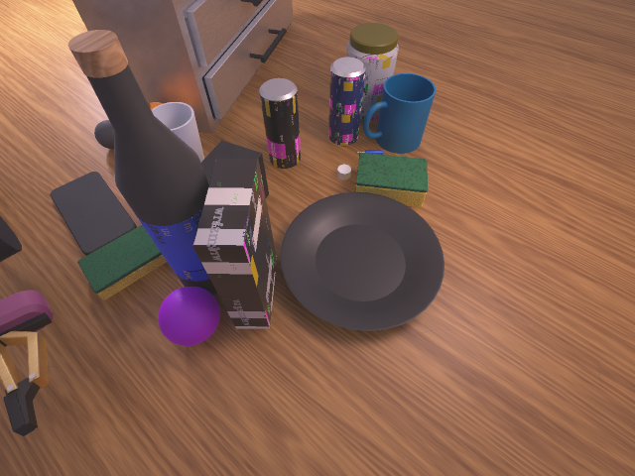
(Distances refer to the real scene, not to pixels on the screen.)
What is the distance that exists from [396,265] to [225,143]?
0.291m

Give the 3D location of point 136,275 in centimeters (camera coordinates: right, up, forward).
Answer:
(-23.6, -4.9, 46.0)

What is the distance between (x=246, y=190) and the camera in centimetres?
31.5

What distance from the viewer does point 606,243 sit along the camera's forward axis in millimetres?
500

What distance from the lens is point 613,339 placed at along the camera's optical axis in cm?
42.0

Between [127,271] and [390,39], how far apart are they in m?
0.513

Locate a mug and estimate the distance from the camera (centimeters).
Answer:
(402, 115), 54.8 centimeters

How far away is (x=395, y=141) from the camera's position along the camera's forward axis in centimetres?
59.0

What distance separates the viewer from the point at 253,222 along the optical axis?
31.9 centimetres

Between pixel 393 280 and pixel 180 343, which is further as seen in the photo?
pixel 393 280

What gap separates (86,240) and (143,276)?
10.7 centimetres

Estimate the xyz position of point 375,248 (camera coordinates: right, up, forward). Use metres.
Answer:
(0.081, -0.015, 0.492)

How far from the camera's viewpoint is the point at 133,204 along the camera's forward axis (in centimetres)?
31.4

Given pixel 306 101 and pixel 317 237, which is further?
pixel 306 101

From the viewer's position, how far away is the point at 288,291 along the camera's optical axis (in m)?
0.459

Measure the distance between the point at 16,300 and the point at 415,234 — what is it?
44.8cm

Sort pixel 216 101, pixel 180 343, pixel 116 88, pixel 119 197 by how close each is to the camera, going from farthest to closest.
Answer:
pixel 216 101 > pixel 119 197 > pixel 180 343 > pixel 116 88

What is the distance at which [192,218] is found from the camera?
340 millimetres

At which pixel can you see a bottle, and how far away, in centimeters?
(148, 158), 28.6 centimeters

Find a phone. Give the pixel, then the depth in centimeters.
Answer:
[91,211], 52.7 centimeters

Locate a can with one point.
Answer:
(281, 122)
